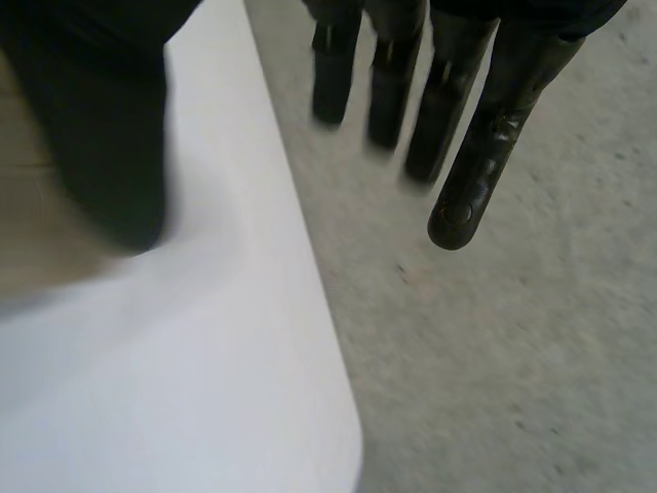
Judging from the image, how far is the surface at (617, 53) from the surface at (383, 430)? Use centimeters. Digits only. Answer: 53.7
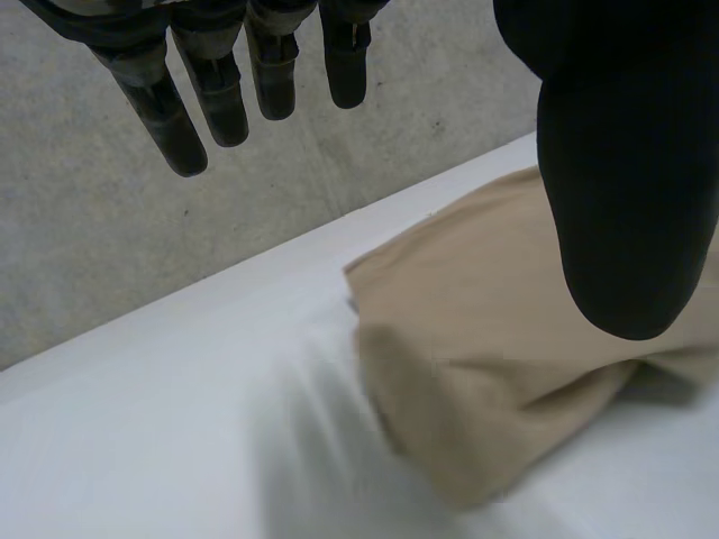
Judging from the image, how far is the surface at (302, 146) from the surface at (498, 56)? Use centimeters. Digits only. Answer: 36.6
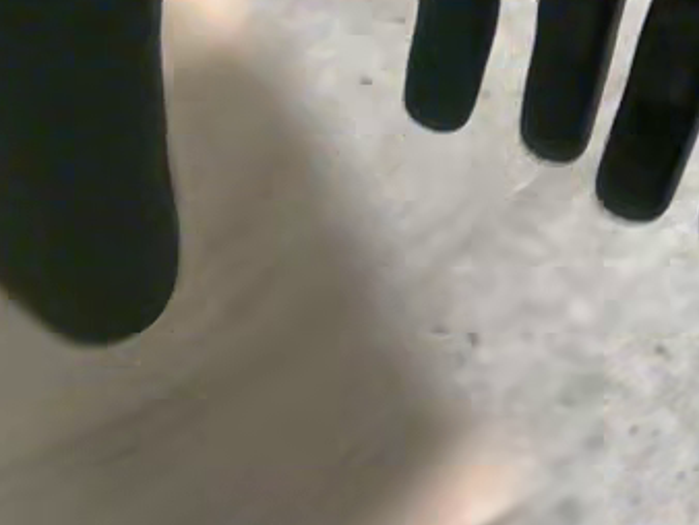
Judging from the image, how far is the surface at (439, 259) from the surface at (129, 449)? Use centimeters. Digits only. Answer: 24.7
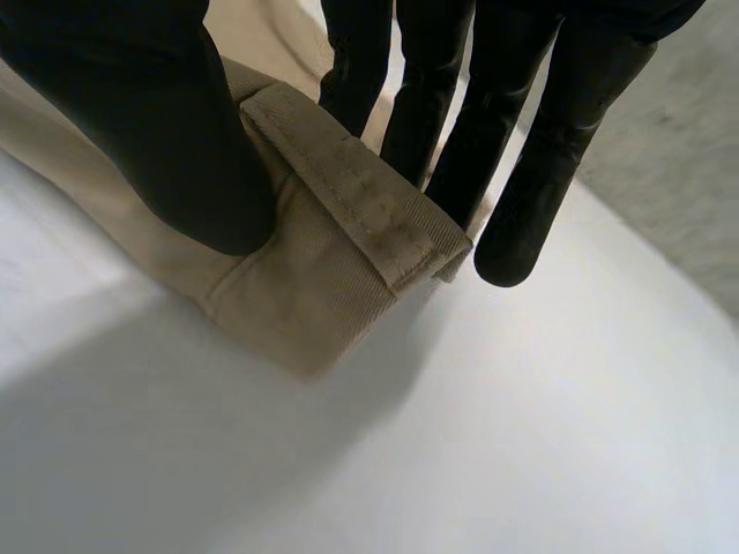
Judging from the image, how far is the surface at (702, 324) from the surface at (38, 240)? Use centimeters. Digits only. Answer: 65.0
